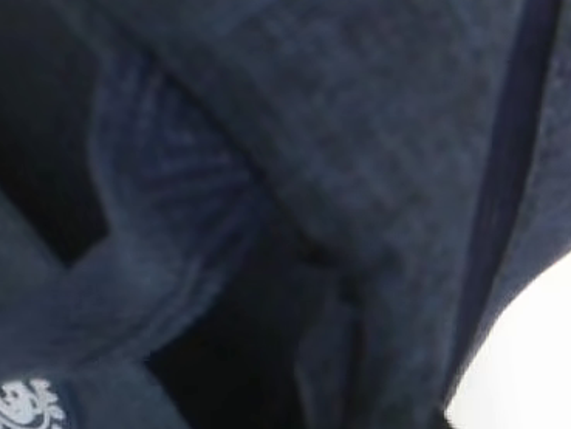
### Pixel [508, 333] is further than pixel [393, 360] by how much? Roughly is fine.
~21 centimetres.

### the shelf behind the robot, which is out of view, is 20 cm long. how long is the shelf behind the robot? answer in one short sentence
the shelf behind the robot is 20 cm long.

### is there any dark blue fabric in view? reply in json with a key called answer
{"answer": "yes"}

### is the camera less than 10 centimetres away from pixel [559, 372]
No.

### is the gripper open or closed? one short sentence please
i can't tell, since no gripper is visible in the photo.

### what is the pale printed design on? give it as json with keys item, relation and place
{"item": "pale printed design", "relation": "on", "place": "dark blue fabric"}

